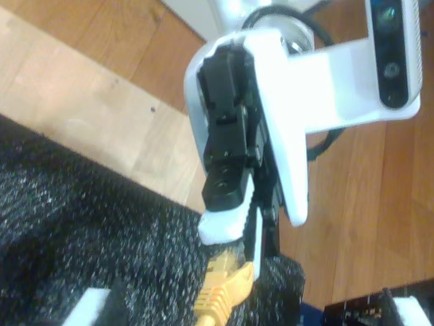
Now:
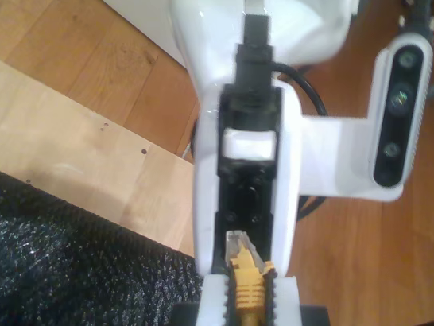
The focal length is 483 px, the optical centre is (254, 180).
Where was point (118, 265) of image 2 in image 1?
[129, 216]
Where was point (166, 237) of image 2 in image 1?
[174, 192]
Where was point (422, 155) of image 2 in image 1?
[425, 125]
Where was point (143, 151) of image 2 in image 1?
[152, 109]
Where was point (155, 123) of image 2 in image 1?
[160, 83]
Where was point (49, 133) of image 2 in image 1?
[62, 88]
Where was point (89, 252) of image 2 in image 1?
[103, 203]
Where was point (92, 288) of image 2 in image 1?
[106, 236]
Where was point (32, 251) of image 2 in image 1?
[49, 200]
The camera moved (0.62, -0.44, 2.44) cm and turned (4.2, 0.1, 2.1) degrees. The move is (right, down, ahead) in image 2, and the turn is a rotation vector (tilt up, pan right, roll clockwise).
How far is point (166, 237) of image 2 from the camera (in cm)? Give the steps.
Same point in image 1: (174, 192)
Lens distortion: small
With the camera's turn undone = (174, 192) rotated by (-4.2, -0.1, -2.1) degrees = (174, 231)
Shift in x = 174 − 166 = 8 px, too small to triangulate
Depth by eye ≈ 67.1 cm
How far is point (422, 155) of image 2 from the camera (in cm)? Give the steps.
Same point in image 1: (425, 125)
Lens distortion: small
With the camera's turn undone = (425, 125) rotated by (-4.2, -0.1, -2.1) degrees = (422, 154)
Shift in y = 154 − 155 = -1 px, too small to triangulate
Depth by eye ≈ 269.7 cm
